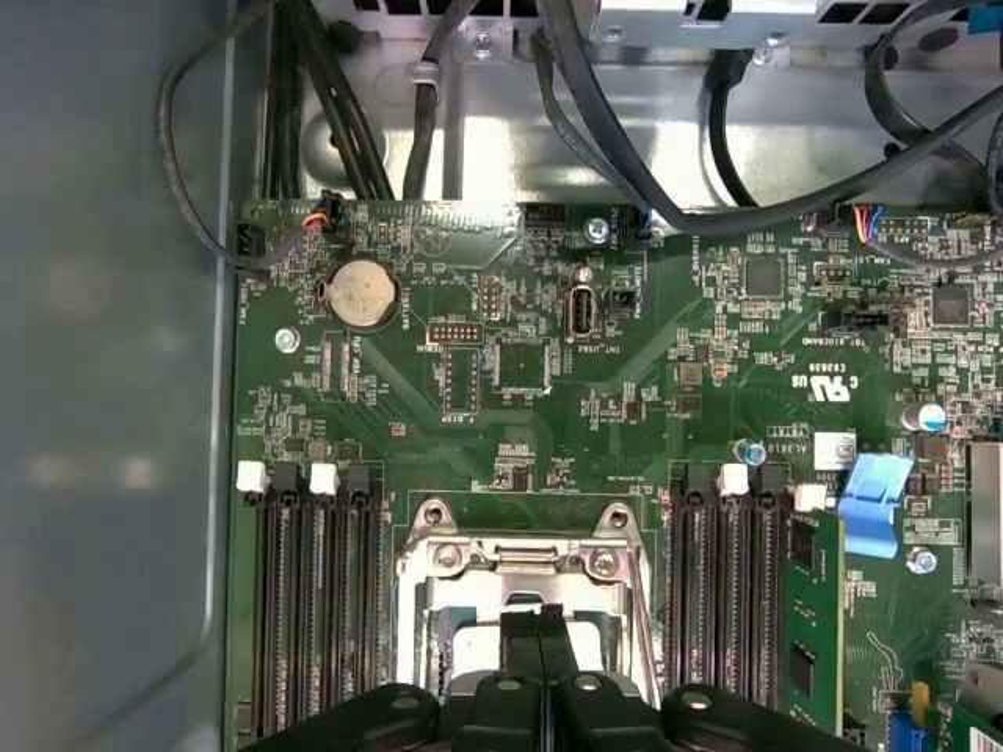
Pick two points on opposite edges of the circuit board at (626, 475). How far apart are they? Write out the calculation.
Actual span ≈ 20.7 cm
Edge pixels: (269, 474), (965, 476)
Apparent span = √((965 - 269)² + (476 - 474)²) = 696 px
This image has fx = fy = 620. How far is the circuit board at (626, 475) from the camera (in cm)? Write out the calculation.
Depth = focal length · actual span / apparent span = 620 · 20.7 / 696 = 18.4 cm
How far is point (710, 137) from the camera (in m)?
0.200
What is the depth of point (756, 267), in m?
0.191
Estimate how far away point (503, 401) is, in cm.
19.0
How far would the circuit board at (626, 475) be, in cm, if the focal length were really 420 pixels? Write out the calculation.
Depth = focal length · actual span / apparent span = 420 · 20.7 / 696 = 12.5 cm
